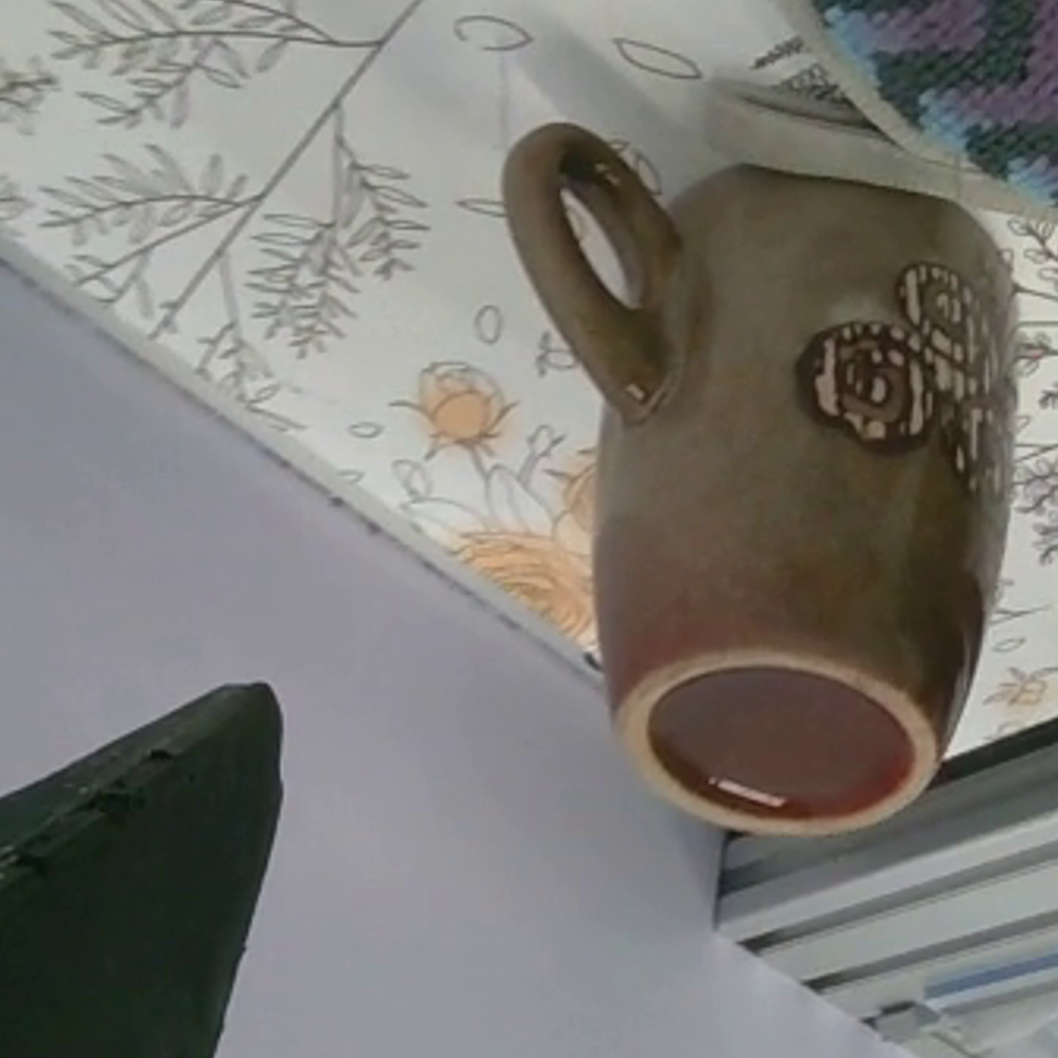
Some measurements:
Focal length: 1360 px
Q1. How long is the mug near (795, 354) in actual size?
A1. 97 mm.

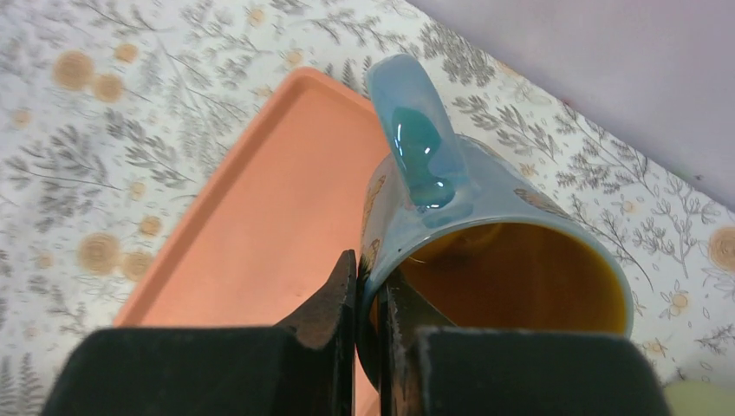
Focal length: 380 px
Q2. How long is the handle near (404, 95) in actual size?
A2. 51 mm.

